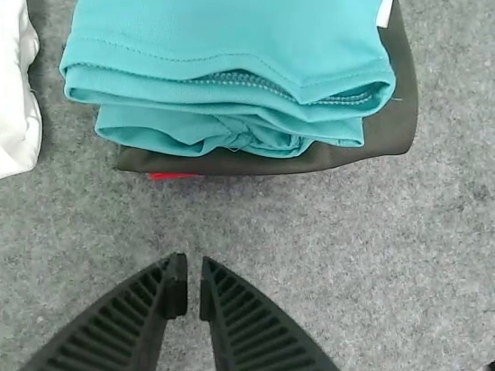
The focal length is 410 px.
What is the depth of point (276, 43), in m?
0.184
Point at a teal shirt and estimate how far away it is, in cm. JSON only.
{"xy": [263, 69], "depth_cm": 17.6}
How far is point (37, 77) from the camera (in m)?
0.221
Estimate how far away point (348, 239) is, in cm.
25.1
